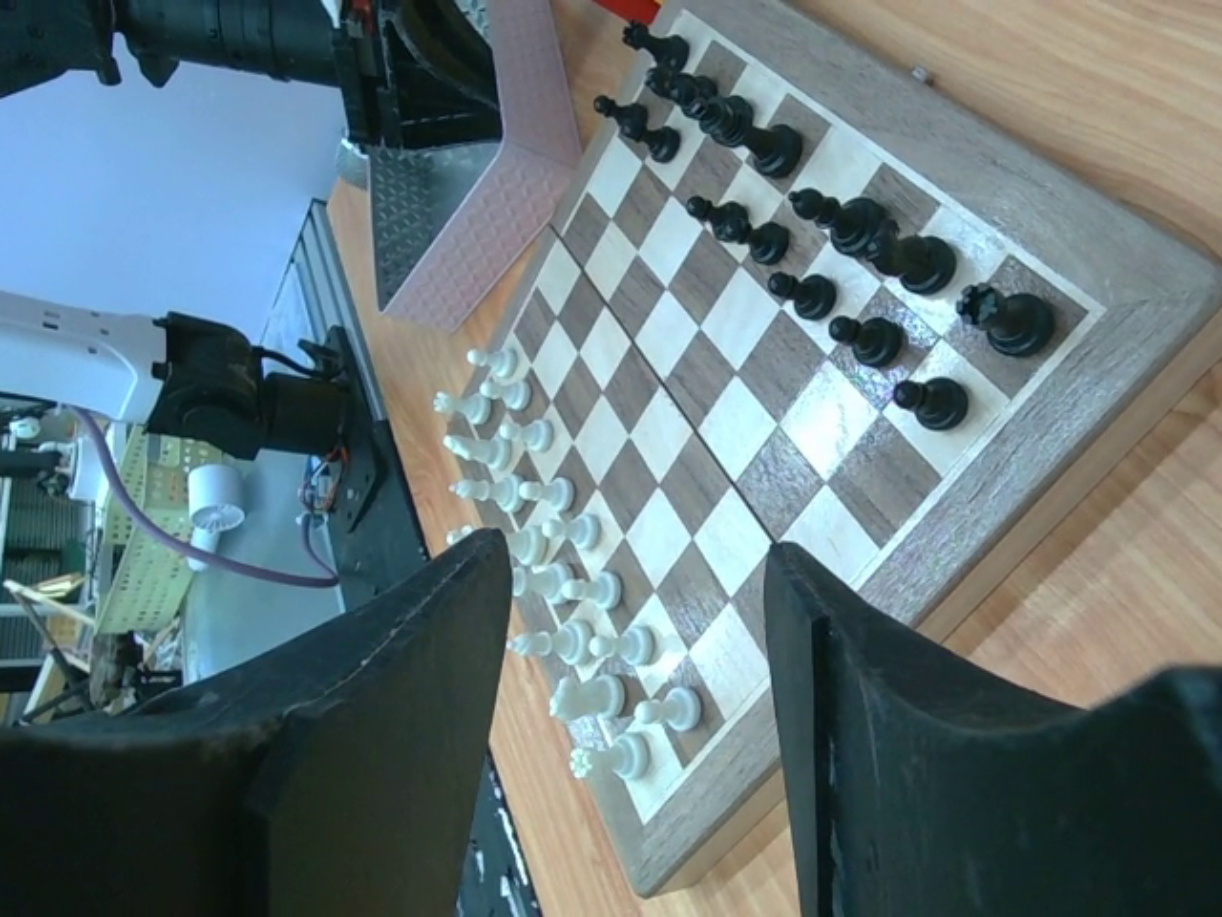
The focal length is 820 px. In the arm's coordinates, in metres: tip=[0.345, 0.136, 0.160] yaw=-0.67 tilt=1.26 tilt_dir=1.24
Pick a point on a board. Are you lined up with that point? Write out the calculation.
Board: pixel (919, 507)
Going straight down, the gripper lands at: (967, 587)
Offset right in the picture ≈ -0.010 m
Offset up in the picture ≈ 0.024 m
Picture right, in the arm's axes = (cos(yaw), sin(yaw)) = (cos(-0.67), sin(-0.67)) = (0.784, -0.621)
Picture up, in the arm's axes = (-sin(yaw), cos(yaw)) = (0.621, 0.784)
Move = offset right × picture right + offset up × picture up = -0.010 × (0.784, -0.621) + 0.024 × (0.621, 0.784) = (0.007, 0.025) m
Goal = tip + move = (0.345, 0.136) + (0.007, 0.025) = (0.352, 0.161) m
Distance to move = √(0.007² + 0.025²) = 0.026 m
Lined up (within 0.02 m)? 0.026 ≥ 0.02, so no
